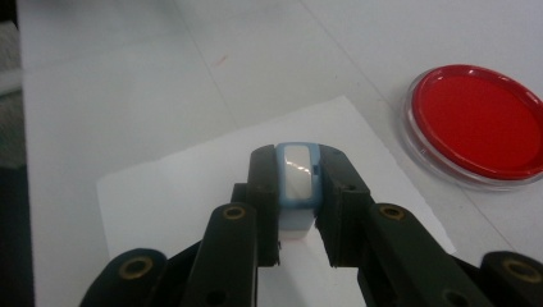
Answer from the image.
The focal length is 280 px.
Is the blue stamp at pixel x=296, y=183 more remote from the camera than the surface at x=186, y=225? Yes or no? no
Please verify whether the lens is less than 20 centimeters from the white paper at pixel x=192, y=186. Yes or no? yes
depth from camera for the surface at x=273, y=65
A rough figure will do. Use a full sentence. Relative to the camera, the surface at x=273, y=65 sits at a depth of 18 centimeters.
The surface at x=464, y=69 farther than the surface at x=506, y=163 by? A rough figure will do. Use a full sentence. From the viewpoint, the surface at x=464, y=69 is farther than the surface at x=506, y=163 by approximately 3 centimeters.
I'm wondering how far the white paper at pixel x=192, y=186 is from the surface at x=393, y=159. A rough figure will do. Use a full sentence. As the crow flies, the surface at x=393, y=159 to the white paper at pixel x=192, y=186 is 11 centimeters.
